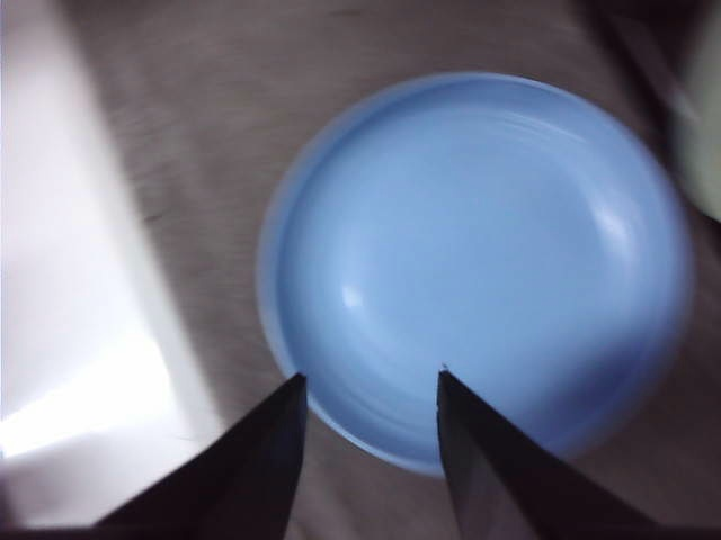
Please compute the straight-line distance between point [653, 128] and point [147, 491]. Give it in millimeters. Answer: approx 287 millimeters
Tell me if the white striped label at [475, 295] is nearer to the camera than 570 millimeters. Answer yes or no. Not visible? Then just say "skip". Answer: skip
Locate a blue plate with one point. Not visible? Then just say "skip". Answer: [484, 249]
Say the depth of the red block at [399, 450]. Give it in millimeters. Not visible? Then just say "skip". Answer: skip
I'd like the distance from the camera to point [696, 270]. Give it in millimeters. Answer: Point [696, 270] sits about 260 millimeters away.
